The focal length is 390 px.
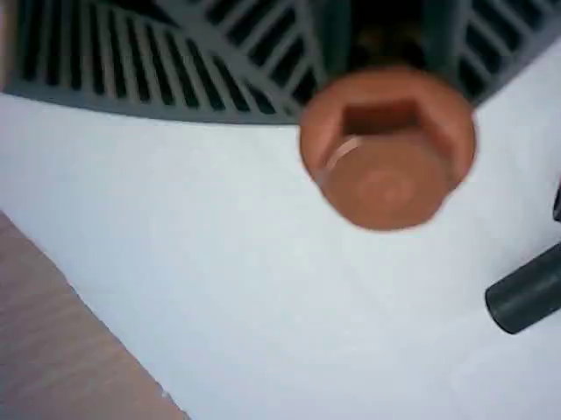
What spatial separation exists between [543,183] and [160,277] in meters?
0.23

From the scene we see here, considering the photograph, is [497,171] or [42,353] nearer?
[42,353]

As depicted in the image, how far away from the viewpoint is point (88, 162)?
0.659 ft

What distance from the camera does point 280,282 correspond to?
0.641 feet

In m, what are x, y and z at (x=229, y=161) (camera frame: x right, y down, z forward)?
(-0.027, -0.026, 0.213)

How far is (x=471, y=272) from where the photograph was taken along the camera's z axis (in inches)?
8.37

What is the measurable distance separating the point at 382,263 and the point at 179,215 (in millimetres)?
107

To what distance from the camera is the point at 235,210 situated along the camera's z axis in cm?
20.4

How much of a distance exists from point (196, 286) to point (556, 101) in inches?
9.04

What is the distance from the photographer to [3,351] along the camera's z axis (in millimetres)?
168

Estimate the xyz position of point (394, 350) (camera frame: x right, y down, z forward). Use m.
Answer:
(0.055, 0.068, 0.193)

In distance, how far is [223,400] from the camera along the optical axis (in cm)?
17.4

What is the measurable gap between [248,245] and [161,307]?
5.0cm

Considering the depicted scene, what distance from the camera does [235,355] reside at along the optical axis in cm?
18.1

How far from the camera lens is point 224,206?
204 millimetres
